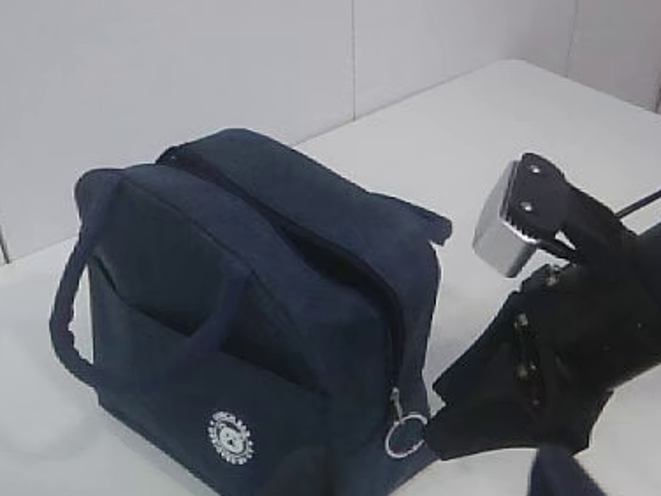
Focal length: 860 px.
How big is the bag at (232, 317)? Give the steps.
Physical span ~ 21.2 cm
Opposite edges: (61, 283), (424, 356)
Span in pixels = sqrt((424 - 61)**2 + (356 - 283)**2) = 370 px
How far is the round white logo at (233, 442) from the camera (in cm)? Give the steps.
Physical span ~ 3.5 cm
Opposite edges: (218, 411), (244, 463)
Span in pixels = sqrt((244 - 218)**2 + (463 - 411)**2) = 58 px
Depth = focal length * physical span / span in pixels = 860 * 3.5 / 58 = 51.9 cm
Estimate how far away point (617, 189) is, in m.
0.864
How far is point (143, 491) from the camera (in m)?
0.552
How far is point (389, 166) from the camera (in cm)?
87.7
